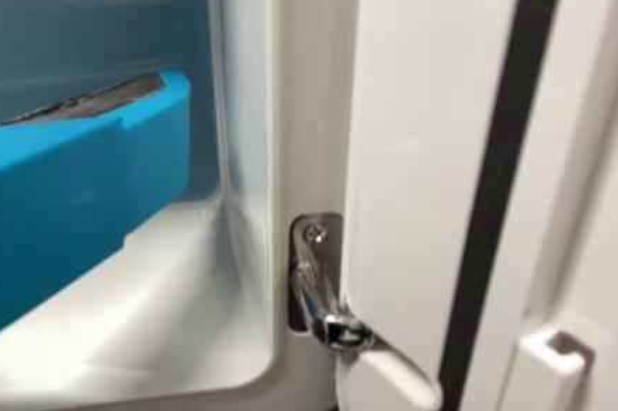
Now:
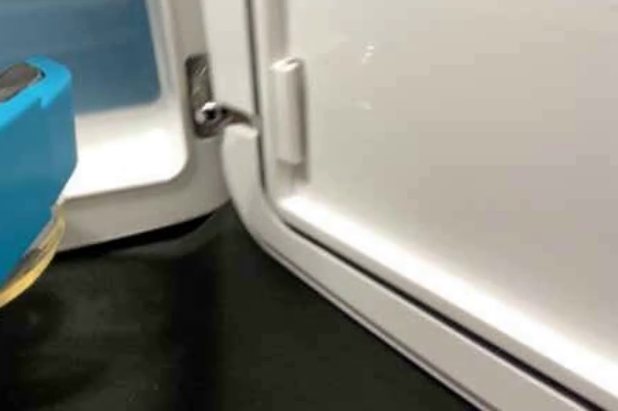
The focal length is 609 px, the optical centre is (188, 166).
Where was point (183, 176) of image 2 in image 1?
[262, 381]
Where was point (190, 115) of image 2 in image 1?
[285, 294]
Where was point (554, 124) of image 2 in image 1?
out of view
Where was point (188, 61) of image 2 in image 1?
[301, 217]
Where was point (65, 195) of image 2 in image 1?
[67, 397]
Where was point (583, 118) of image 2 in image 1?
out of view
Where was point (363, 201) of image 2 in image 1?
out of view
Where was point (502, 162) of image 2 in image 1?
out of view
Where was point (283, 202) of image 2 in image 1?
out of view
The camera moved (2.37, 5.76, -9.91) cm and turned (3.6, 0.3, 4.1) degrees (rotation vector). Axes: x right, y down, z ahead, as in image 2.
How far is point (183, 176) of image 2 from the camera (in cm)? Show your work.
Same point in image 1: (262, 381)
Lens distortion: small
Corrected for the turn = (262, 381) rotated by (-3.6, -0.3, -4.1) degrees = (277, 419)
Shift in y = 419 - 176 = 243 px
Pixels from centre = 419 - 166 = 253 px
Depth = (focal length × move down - pixels from centre × move ahead) / shift = (609 × 5.76 - 253 × (-9.91)) / 243 = (3507.84 - (-2507.23)) / 243 = 6015.07 / 243 = 24.8 cm
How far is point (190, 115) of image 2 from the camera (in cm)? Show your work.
Same point in image 1: (285, 294)
Lens distortion: small
Corrected for the turn = (285, 294) rotated by (-3.6, -0.3, -4.1) degrees = (294, 327)
Shift in y = 327 - 115 = 212 px
Pixels from centre = 327 - 166 = 161 px
Depth = (focal length × move down - pixels from centre × move ahead) / shift = (609 × 5.76 - 161 × (-9.91)) / 212 = (3507.84 - (-1595.51)) / 212 = 5103.35 / 212 = 24.1 cm
